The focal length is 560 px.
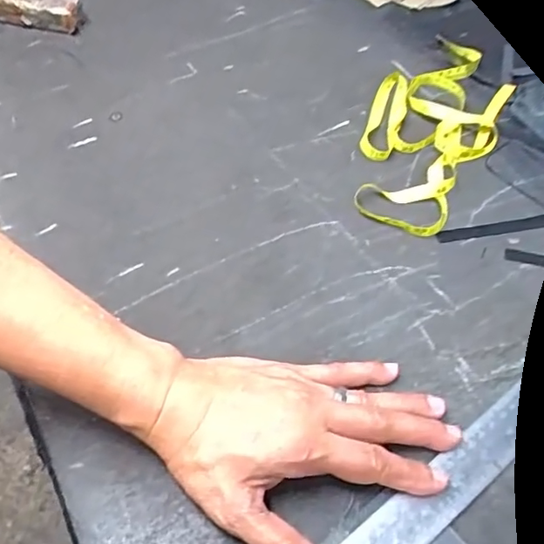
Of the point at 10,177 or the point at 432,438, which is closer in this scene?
the point at 432,438

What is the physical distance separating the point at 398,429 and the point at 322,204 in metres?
0.223

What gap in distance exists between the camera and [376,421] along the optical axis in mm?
324

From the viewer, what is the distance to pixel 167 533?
31.4cm

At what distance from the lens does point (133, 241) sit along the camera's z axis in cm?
46.1

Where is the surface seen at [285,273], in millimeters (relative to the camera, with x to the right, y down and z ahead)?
(11, 1, 436)

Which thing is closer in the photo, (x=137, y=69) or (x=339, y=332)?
(x=339, y=332)

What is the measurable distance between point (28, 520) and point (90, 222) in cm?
94.4

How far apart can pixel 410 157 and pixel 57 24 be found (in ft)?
1.495

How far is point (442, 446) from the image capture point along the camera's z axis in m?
0.336

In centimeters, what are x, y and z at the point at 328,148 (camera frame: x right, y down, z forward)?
(5.4, -11.9, 53.7)

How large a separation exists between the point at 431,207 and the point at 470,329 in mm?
129

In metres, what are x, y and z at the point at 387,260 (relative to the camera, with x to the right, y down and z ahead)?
(0.091, -0.009, 0.441)

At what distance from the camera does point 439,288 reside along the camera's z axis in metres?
0.424

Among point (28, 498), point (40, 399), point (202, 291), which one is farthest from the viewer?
point (28, 498)

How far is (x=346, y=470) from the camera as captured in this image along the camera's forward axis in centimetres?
30.6

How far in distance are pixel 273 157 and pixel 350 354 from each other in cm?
21.8

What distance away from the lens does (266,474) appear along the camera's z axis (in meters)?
0.298

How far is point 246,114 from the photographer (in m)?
0.573

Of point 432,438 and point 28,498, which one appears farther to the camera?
point 28,498

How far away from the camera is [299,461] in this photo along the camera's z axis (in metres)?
0.297

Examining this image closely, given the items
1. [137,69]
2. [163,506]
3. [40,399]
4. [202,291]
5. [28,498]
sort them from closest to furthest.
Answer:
[163,506]
[40,399]
[202,291]
[137,69]
[28,498]

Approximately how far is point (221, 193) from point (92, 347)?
22.9cm
